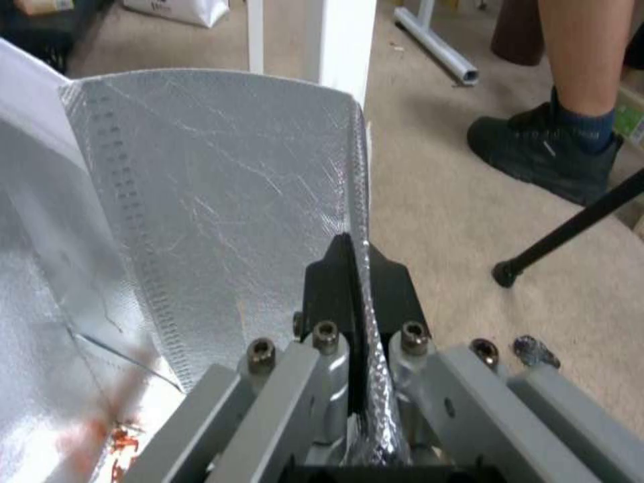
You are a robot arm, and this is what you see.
[INFO] the foil wall at pixel (x=221, y=201) vs pixel (x=567, y=366) nearer: The foil wall at pixel (x=221, y=201)
[INFO] distant one of pixel (x=568, y=133), pixel (x=182, y=111): Pixel (x=568, y=133)
[INFO] the foil wall at pixel (x=221, y=201) to pixel (x=473, y=20) dist: 174.3 cm
[INFO] closest between pixel (x=561, y=125) and pixel (x=473, y=20): Pixel (x=561, y=125)
[INFO] distance to pixel (x=179, y=27) minus distance to pixel (x=553, y=198): 34.2 cm
